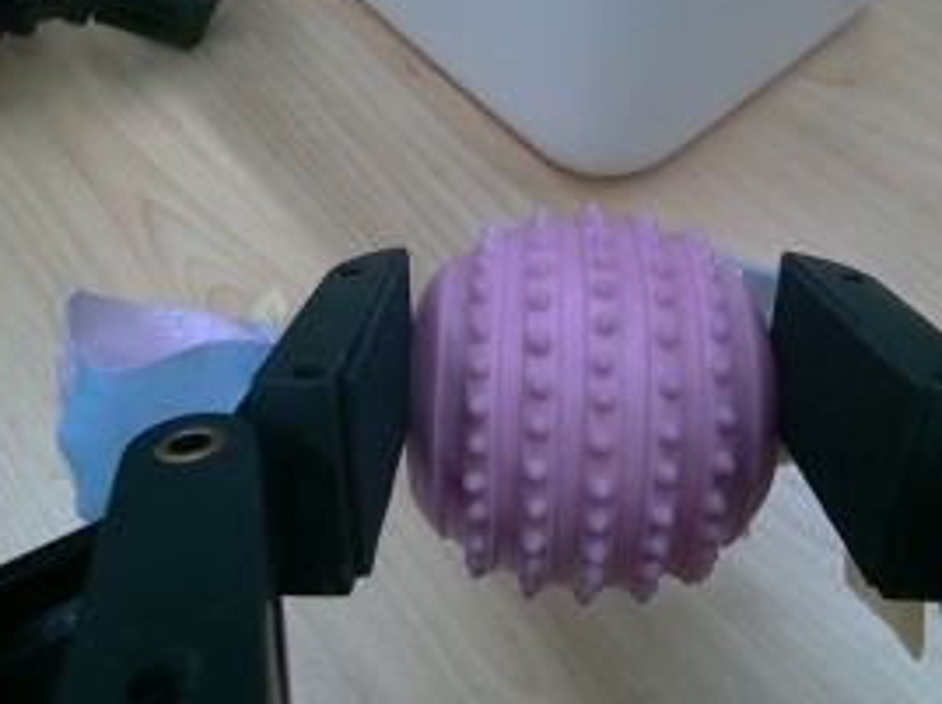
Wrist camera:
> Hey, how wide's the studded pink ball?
approximately 4.5 cm
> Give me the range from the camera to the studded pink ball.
approximately 8.9 cm
